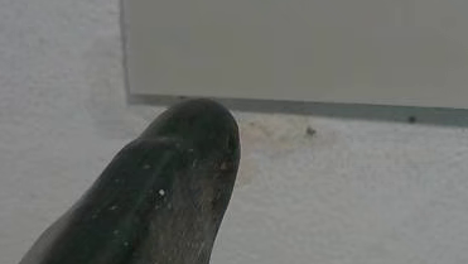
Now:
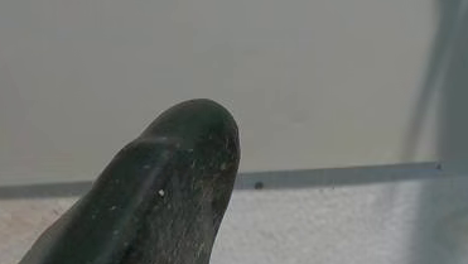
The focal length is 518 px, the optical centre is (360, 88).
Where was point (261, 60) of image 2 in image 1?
[429, 10]
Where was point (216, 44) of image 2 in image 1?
out of view
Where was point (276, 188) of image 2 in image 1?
[425, 124]
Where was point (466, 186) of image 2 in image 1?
out of view
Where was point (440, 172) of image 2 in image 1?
out of view
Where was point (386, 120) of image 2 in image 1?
out of view
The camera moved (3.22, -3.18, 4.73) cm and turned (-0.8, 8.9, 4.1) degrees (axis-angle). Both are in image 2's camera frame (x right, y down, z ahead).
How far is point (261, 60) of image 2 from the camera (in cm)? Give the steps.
In image 1: (429, 10)
Lens distortion: small
Corrected for the turn = (429, 10) rotated by (0.8, -8.9, -4.1) degrees = (342, 1)
Shift in x = 342 - 261 = 81 px
Pixels from centre = 342 - 360 = -18 px
Depth = (focal length * move right - pixels from centre * move ahead) / shift = (518 * 3.22 - (-18) * 4.73) / 81 = (1667.96 - (-85.14)) / 81 = 1753.1 / 81 = 21.6 cm
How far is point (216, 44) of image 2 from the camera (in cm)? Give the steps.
In image 1: out of view, so can't triangulate
Estimated depth ~ 20.7 cm
